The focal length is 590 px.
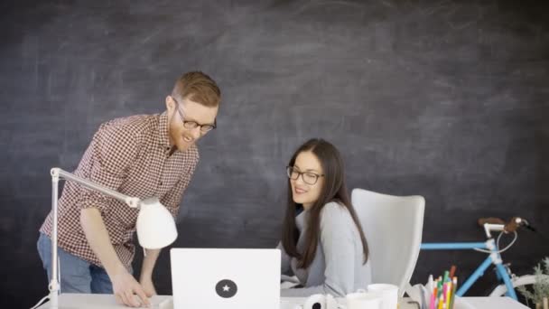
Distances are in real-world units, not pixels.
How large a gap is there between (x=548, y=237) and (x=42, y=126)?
9.88 ft

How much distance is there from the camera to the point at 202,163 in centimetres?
342

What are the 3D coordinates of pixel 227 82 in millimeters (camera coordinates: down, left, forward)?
(-414, 268, 3396)

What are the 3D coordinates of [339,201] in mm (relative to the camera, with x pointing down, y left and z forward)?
(168, -229, 2094)

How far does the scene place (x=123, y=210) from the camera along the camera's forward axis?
216 centimetres

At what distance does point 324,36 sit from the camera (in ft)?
11.1

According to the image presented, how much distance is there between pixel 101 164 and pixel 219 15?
5.53 ft

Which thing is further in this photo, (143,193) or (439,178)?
(439,178)

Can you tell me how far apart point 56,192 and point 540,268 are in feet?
9.44

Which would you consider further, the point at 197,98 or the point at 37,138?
the point at 37,138

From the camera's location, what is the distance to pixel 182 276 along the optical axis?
61.0 inches

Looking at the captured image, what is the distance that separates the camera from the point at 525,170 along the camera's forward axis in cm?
338

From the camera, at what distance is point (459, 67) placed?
11.1ft

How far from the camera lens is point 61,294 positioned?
1924 millimetres

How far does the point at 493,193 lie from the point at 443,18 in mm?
1045

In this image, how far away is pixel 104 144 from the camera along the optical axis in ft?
6.43

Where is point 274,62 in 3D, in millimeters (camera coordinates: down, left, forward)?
(-529, 3, 3398)

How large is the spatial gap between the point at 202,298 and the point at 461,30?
2463mm

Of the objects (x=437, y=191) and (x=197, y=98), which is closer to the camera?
(x=197, y=98)

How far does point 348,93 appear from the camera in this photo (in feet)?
11.1

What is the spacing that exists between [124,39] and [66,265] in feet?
5.46
